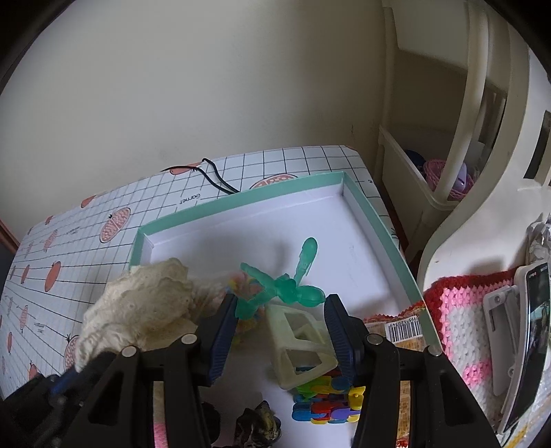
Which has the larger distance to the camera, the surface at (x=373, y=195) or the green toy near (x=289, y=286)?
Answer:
surface at (x=373, y=195)
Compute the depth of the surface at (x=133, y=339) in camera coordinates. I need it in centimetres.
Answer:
8.8
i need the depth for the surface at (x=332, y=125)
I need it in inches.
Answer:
13.0
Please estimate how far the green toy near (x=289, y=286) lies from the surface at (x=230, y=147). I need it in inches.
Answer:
13.2
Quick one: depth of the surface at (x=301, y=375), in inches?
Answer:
3.8
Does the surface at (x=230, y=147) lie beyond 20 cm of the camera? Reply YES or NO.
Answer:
YES
